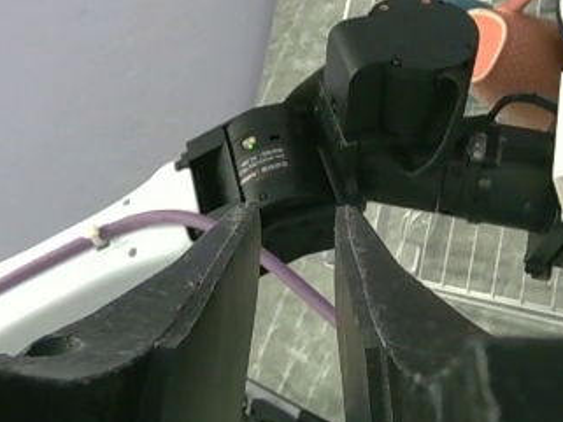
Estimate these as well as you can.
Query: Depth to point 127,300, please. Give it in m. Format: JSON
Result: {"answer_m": 0.096}
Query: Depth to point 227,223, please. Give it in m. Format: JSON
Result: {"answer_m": 0.133}
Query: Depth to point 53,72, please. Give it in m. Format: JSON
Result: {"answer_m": 0.865}
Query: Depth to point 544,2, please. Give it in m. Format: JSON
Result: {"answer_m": 0.582}
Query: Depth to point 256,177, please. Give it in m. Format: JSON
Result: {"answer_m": 0.326}
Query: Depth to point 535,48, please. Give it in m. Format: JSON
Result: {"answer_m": 0.434}
